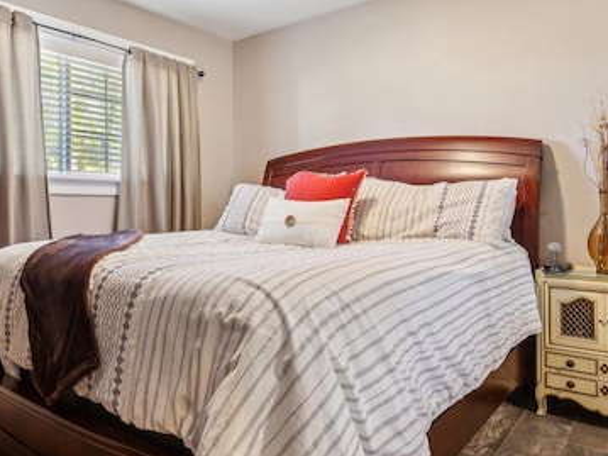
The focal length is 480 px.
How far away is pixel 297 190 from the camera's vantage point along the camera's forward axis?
2.64m

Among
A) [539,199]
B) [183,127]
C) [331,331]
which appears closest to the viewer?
[331,331]

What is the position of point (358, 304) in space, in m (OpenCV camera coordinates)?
(0.13, 0.19, 1.24)

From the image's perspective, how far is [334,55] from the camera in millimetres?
3528

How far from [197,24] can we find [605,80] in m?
2.73

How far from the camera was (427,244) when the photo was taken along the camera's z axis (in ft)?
7.30

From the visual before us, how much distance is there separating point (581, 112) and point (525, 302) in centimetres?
112

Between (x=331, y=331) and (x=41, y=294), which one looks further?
(x=41, y=294)

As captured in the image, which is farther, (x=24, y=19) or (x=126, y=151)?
(x=126, y=151)

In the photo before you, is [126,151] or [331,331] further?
[126,151]

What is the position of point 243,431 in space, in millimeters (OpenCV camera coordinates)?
(-127, 406, 977)

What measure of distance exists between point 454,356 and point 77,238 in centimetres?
155

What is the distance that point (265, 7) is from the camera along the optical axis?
341 centimetres

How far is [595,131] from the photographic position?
266 cm

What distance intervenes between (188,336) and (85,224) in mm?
2209

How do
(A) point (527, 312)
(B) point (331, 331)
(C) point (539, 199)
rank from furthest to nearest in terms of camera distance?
(C) point (539, 199)
(A) point (527, 312)
(B) point (331, 331)

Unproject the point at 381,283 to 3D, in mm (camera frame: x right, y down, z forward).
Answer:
(209, 153, 1383)

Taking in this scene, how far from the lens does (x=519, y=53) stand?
9.36ft

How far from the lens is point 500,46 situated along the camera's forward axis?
2.91 meters

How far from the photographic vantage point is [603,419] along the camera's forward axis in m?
2.41

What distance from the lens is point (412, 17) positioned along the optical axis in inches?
126

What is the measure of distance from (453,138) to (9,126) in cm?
255

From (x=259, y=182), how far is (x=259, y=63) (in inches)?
38.7
